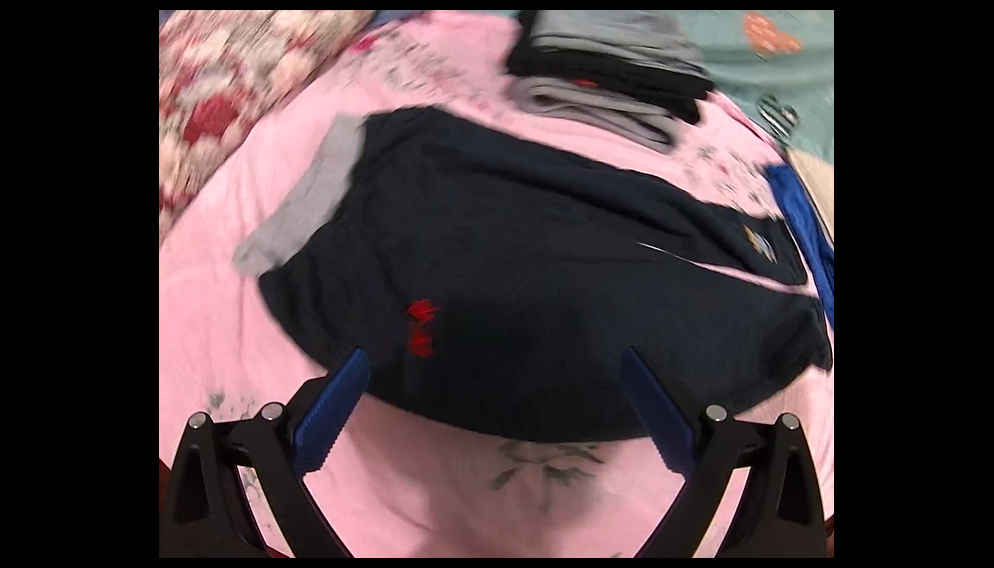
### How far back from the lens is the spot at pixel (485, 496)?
149 mm

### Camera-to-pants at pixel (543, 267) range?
230 mm

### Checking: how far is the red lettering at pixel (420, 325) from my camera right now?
197 mm

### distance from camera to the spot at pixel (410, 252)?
222 mm

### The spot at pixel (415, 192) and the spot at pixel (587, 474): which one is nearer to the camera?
the spot at pixel (587, 474)

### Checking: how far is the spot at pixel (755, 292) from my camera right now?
260 mm

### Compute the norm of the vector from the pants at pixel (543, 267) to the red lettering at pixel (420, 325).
99 mm

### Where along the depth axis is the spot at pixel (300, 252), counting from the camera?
175 mm

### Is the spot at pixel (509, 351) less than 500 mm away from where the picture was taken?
yep

